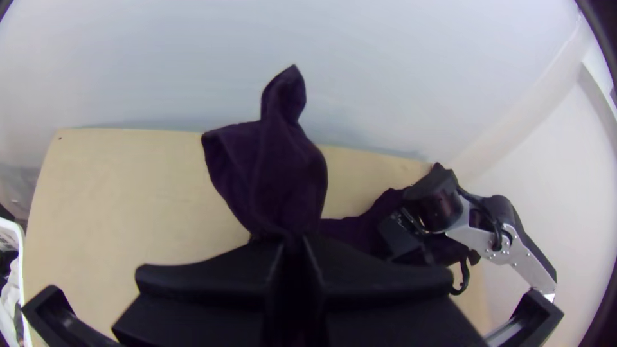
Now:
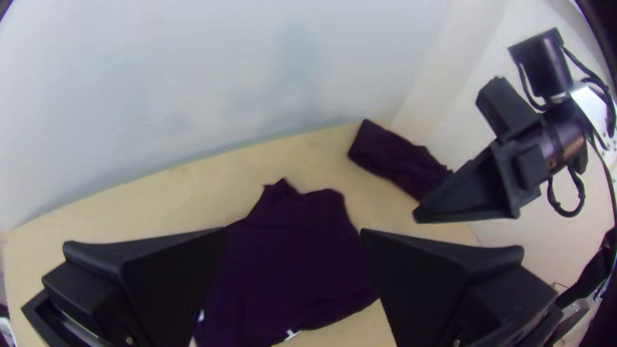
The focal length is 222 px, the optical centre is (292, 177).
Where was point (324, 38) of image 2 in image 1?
[442, 94]
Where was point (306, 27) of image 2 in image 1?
[438, 83]
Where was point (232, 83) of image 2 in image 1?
[381, 99]
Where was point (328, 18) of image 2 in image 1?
[451, 82]
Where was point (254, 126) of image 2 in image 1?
[369, 136]
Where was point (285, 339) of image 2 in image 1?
hidden
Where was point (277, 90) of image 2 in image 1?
[398, 117]
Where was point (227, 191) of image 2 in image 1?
[350, 180]
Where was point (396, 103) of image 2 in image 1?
[452, 156]
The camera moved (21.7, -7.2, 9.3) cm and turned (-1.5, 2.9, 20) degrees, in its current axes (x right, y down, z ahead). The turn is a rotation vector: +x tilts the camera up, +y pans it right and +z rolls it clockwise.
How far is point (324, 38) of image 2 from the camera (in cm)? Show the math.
In image 1: (442, 94)
Lens distortion: too large to triangulate
Depth ≈ 39.7 cm
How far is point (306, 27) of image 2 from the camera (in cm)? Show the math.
In image 1: (438, 83)
Lens distortion: too large to triangulate
Depth ≈ 35.3 cm
